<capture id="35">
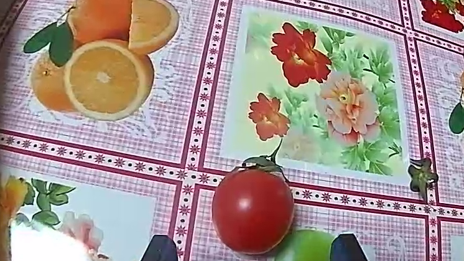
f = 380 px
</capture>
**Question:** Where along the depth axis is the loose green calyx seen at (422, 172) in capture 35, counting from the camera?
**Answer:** Around 18.5 centimetres.

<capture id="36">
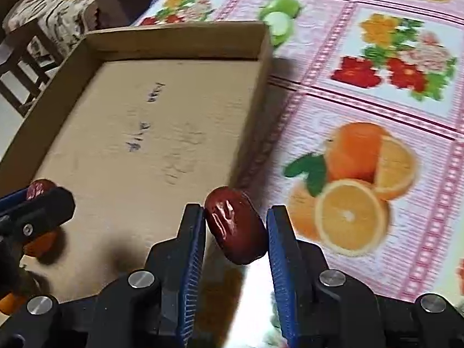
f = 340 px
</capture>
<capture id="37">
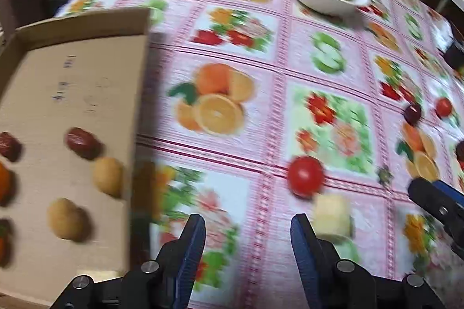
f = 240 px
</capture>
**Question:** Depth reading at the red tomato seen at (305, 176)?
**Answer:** Maybe 17.2 centimetres.

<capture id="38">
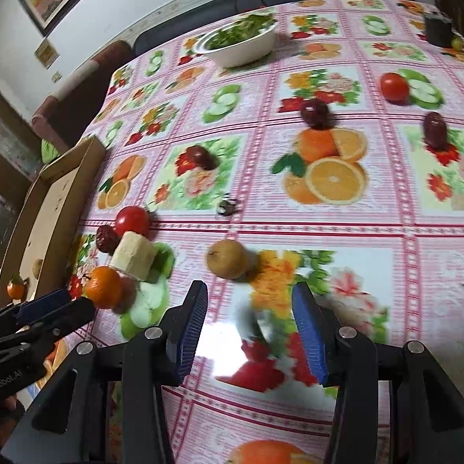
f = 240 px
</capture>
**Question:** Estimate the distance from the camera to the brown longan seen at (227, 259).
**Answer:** Its depth is about 14.0 centimetres.

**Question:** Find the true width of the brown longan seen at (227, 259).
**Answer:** Probably around 2.6 centimetres.

